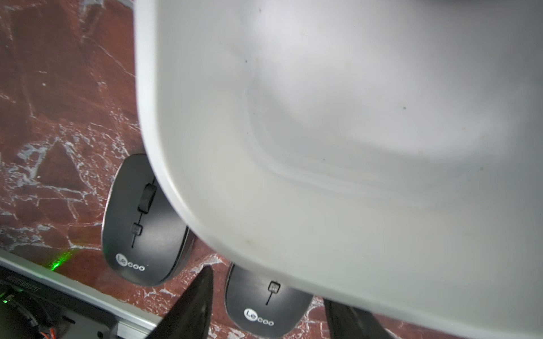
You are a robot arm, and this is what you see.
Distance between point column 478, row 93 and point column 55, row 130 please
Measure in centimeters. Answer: About 26.2 cm
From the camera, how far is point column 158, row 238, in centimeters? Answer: About 11.9 cm
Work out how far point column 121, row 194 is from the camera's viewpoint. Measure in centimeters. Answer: About 11.7 cm
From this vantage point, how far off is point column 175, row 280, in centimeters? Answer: About 16.8 cm
